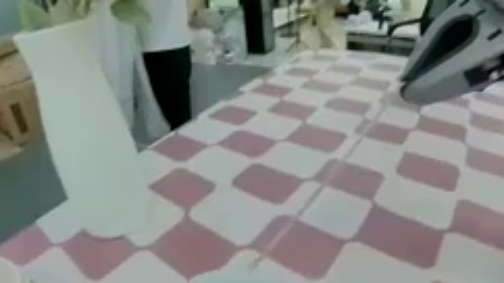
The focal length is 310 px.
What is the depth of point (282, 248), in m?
0.309
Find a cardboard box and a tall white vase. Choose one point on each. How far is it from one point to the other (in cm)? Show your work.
Cardboard box: pixel (13, 107), depth ≈ 208.1 cm
Tall white vase: pixel (96, 159), depth ≈ 30.2 cm
Offset across the image ≈ 150.8 cm
Depth offset = 208.1 - 30.2 = 177.9 cm
Distance = √(offset across the image² + depth offset²) = √(150.8² + 177.9²) = 233.2 cm
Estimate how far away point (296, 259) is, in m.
0.296
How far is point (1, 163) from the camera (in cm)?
198.4
